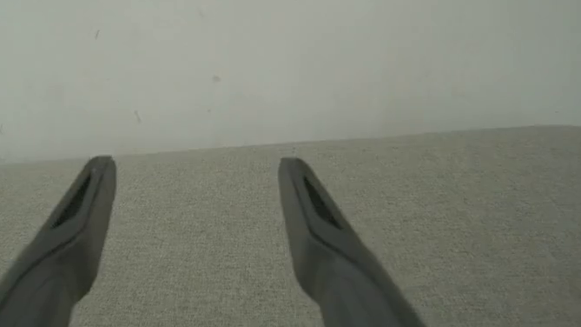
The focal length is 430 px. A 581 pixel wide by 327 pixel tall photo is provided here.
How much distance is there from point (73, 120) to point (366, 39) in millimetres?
429

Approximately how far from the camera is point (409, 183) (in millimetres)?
404

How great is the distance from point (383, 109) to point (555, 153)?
20.7cm

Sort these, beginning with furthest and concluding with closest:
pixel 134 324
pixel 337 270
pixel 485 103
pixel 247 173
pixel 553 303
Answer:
pixel 485 103 → pixel 247 173 → pixel 553 303 → pixel 134 324 → pixel 337 270

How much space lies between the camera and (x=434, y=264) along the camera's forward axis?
0.315 m

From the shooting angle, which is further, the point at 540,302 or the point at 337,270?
the point at 540,302

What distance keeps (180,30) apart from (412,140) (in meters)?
0.306

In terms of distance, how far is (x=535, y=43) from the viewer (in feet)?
1.867

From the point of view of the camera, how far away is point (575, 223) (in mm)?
356

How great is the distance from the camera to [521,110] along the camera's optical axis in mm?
619

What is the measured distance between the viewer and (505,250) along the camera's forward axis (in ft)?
1.083

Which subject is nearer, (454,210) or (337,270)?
(337,270)

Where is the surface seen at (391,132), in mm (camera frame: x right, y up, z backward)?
(134, 44, -628)

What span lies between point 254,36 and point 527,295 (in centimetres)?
38.9

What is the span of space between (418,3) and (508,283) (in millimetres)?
349

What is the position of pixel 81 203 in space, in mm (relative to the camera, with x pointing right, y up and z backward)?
(-45, -9, -88)

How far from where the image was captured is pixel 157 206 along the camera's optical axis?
14.65 inches

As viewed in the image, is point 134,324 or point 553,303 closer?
point 134,324

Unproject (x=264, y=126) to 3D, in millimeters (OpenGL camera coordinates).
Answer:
(-37, 52, -614)

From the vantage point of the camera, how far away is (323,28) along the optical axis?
0.541 meters

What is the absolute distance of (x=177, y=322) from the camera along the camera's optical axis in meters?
0.267

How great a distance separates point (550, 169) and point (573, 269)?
133mm

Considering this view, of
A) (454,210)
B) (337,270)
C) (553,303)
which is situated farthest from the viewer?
(454,210)
